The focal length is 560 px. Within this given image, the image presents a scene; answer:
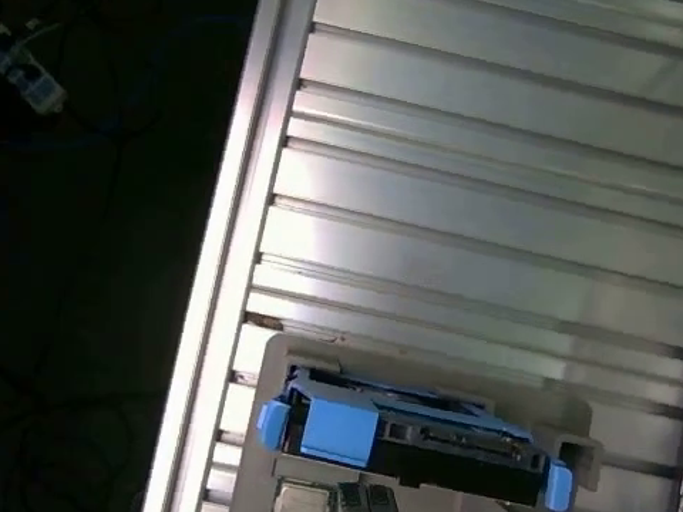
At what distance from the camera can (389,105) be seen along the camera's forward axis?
384mm

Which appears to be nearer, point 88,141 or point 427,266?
point 427,266

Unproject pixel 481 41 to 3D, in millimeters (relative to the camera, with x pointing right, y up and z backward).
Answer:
(94, 144, -390)

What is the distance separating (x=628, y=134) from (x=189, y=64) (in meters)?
1.039

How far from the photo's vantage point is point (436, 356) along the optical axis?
0.370 m

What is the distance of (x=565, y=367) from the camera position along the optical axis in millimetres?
372

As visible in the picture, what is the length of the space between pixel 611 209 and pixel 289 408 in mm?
281

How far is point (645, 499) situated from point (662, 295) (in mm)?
137

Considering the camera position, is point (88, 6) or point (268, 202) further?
point (88, 6)

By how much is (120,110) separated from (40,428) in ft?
2.284

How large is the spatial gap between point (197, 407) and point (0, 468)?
41.38 inches

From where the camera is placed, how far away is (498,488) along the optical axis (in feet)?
0.688

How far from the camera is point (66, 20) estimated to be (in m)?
1.216

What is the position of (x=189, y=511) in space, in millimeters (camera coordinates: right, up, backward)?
(-98, -166, -351)

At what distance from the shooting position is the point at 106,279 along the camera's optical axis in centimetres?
117.1

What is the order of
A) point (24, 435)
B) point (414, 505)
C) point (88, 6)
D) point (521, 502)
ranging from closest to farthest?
1. point (521, 502)
2. point (414, 505)
3. point (24, 435)
4. point (88, 6)

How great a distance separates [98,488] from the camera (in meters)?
1.137

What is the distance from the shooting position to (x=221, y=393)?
1.178 feet

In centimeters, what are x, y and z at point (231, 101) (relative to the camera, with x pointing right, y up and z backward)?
(-23.7, 32.9, -122.3)

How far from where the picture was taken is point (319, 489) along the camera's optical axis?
33.8 centimetres

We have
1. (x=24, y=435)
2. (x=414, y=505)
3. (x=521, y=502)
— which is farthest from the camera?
(x=24, y=435)

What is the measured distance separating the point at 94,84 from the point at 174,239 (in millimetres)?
375

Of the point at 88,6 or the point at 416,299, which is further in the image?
the point at 88,6
